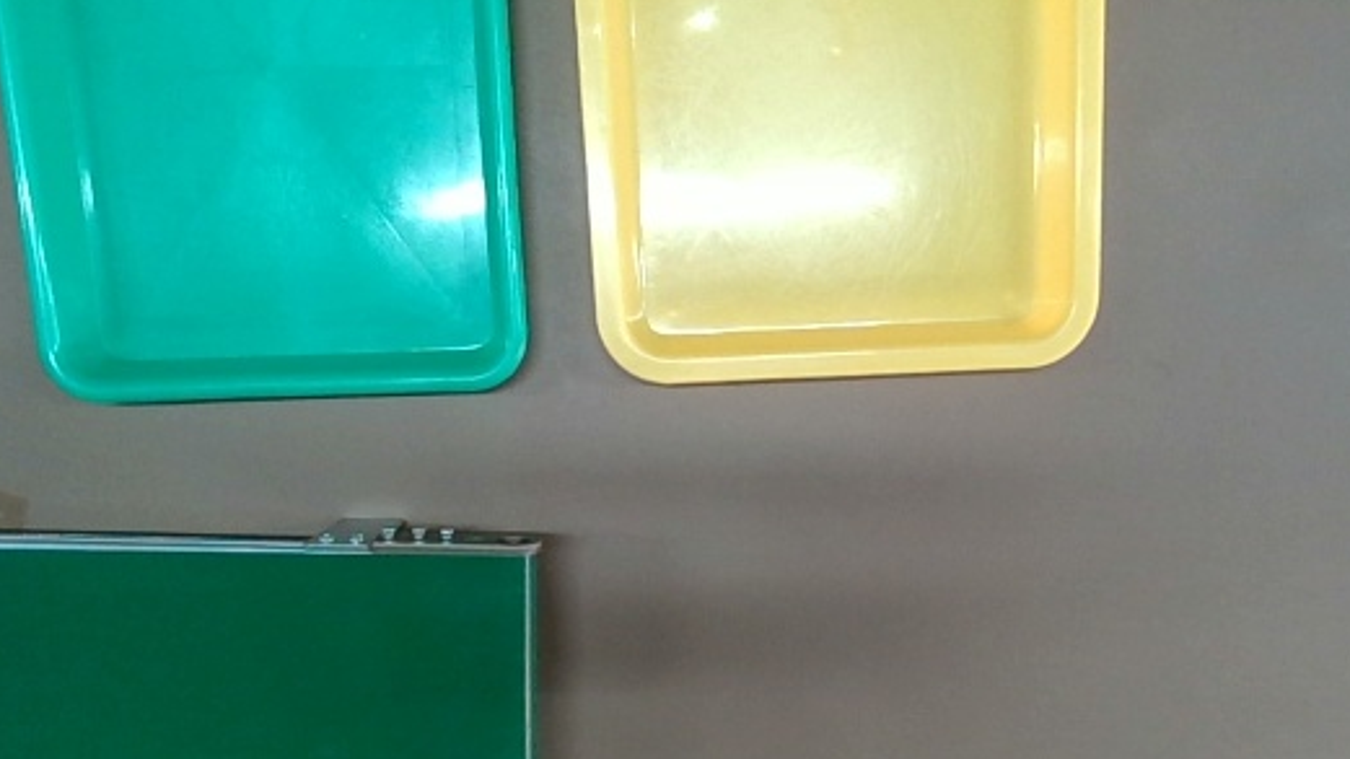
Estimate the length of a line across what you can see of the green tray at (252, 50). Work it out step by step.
Physical size ≈ 25.0 cm
Edge pixels: (8, 136), (510, 108)
Size in pixels = √((510 - 8)² + (136 - 108)²) = 503 px
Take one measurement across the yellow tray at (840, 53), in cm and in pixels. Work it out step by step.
Physical size ≈ 26.4 cm
Edge pixels: (586, 120), (1099, 120)
Size in pixels = 1099 - 586 = 513 px
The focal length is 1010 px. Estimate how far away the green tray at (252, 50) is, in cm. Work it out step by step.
Distance from the camera = focal length × physical size / size in pixels = 1010 × 25.0 / 503 = 50.2 cm
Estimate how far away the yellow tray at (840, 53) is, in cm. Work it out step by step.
Distance from the camera = focal length × physical size / size in pixels = 1010 × 26.4 / 513 = 52.0 cm
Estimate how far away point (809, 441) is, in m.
0.56
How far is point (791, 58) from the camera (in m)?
0.53
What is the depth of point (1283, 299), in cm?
55.4
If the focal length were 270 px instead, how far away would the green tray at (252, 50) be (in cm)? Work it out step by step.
Distance from the camera = focal length × physical size / size in pixels = 270 × 25.0 / 503 = 13.4 cm
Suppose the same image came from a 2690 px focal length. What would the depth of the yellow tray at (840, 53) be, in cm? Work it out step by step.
Distance from the camera = focal length × physical size / size in pixels = 2690 × 26.4 / 513 = 138.4 cm
